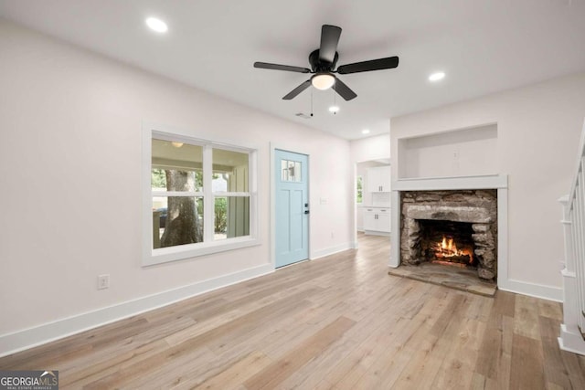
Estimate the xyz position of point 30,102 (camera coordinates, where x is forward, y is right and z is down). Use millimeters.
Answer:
(2076, -2297, -810)

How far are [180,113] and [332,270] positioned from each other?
3332mm

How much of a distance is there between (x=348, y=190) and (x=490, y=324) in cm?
380

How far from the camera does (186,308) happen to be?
2.74 metres

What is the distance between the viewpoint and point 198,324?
2383 mm

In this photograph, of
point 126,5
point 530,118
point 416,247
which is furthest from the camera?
point 416,247

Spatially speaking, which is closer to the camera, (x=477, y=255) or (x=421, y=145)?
(x=477, y=255)

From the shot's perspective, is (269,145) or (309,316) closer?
(309,316)

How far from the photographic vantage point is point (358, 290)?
3199mm

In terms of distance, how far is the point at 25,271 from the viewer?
6.68 feet

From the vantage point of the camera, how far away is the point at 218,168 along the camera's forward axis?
365 centimetres

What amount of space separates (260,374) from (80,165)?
2.50 m

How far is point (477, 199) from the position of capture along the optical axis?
3.51 metres

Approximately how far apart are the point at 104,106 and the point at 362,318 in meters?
3.47

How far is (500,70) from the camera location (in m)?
2.72

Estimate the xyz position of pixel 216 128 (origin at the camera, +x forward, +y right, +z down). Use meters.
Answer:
(3.36, -1.08, -0.95)

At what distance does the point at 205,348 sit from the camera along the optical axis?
6.58ft

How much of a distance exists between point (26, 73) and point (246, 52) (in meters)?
1.92

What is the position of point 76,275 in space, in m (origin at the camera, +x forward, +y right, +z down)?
(2.27, -2.08, 0.77)

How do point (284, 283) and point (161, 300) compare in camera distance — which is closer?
point (161, 300)

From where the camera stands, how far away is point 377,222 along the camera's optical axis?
8016 millimetres

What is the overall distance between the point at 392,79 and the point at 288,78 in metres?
1.29

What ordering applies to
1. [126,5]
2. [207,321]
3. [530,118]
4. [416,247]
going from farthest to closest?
[416,247], [530,118], [207,321], [126,5]
